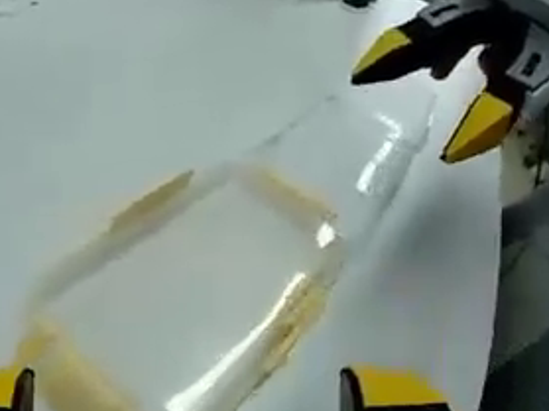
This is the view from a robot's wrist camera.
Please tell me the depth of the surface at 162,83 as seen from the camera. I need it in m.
0.358 m
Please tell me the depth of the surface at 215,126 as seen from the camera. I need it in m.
0.333 m
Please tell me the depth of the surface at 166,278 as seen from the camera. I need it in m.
0.212 m
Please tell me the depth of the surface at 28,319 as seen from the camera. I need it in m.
0.166 m
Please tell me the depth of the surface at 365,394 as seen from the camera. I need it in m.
0.094 m
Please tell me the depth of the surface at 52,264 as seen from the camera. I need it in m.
0.192 m
